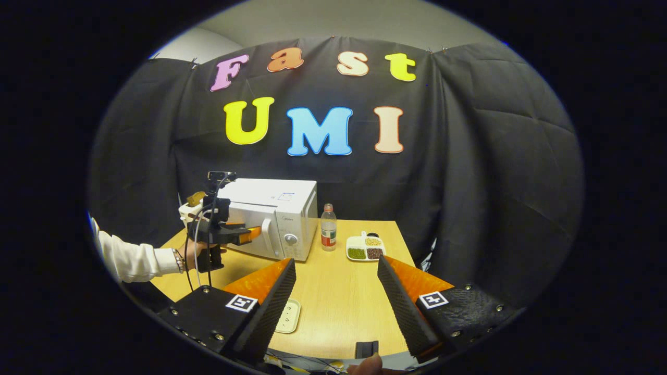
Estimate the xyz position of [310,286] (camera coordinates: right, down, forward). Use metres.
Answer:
(-0.076, 0.345, 0.453)

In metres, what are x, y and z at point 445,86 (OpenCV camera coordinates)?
(0.623, -0.666, 0.584)

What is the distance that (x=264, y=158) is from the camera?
2.739 ft

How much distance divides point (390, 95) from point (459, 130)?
16.12 inches

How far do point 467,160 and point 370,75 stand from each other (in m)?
0.692

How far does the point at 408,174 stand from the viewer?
83.2 centimetres

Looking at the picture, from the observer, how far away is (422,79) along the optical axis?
25.16 inches

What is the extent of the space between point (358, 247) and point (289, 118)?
0.765 metres

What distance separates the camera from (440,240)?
0.698 metres

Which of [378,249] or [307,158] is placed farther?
[307,158]

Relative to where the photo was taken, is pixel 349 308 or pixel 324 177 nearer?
pixel 349 308

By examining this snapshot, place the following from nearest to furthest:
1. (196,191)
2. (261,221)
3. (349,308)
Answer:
(349,308), (261,221), (196,191)

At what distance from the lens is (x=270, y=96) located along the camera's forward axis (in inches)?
28.13

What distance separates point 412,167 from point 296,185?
0.607 m

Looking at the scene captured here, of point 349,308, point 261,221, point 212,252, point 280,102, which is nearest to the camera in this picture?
point 212,252

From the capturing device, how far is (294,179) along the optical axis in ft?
2.860

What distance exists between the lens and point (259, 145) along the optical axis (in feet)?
2.655

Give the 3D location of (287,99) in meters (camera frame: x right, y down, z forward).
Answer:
(-0.241, -0.547, 0.724)

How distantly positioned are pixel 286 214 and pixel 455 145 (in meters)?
0.807

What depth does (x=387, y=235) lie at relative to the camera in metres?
0.715

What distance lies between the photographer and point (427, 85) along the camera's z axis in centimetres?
64.9

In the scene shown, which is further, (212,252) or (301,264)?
(301,264)

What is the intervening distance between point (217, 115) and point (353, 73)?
2.736ft
